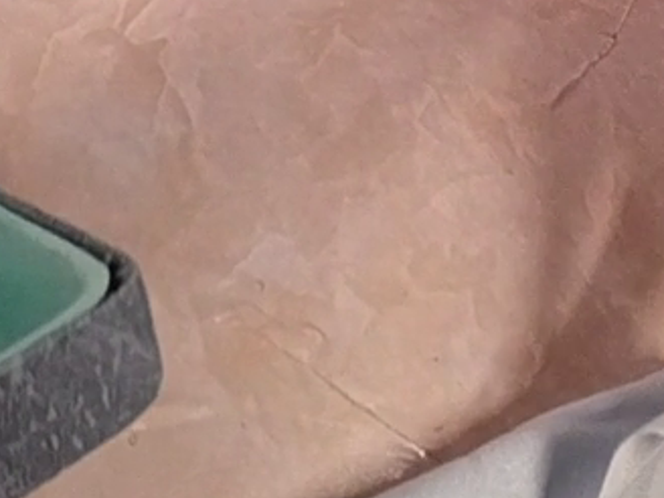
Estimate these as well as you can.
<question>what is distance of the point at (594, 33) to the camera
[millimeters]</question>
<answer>247 millimeters</answer>
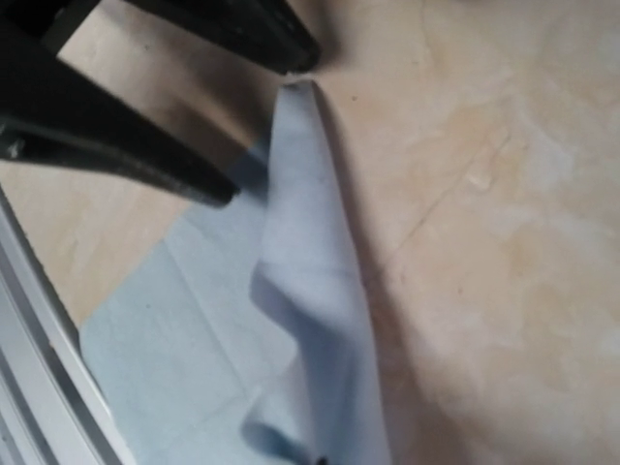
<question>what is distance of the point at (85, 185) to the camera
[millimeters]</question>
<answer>193 millimeters</answer>
